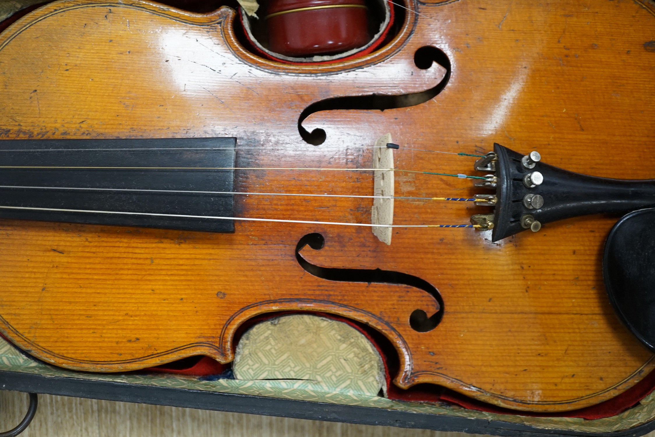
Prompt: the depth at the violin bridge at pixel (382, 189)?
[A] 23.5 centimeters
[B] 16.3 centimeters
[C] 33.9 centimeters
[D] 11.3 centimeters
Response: A

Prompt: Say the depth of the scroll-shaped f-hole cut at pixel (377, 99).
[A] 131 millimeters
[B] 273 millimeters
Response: B

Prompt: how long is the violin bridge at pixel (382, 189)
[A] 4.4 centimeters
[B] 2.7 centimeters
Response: A

